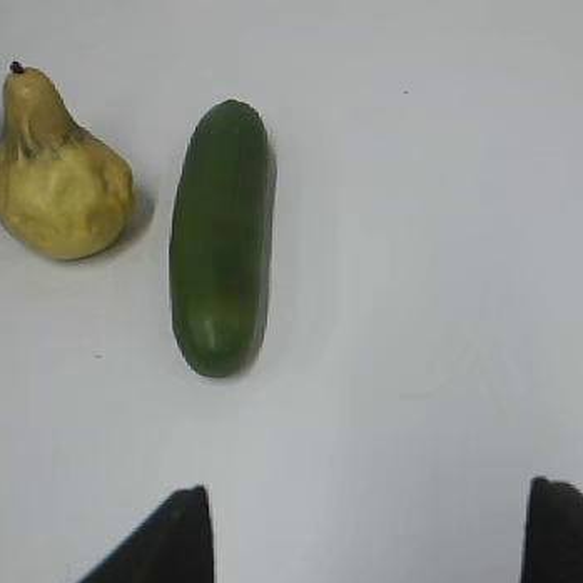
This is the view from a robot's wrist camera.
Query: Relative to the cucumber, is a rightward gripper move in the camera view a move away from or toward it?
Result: away from
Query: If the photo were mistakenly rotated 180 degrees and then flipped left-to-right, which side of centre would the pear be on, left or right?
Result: left
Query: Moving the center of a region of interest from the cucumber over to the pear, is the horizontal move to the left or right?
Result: left
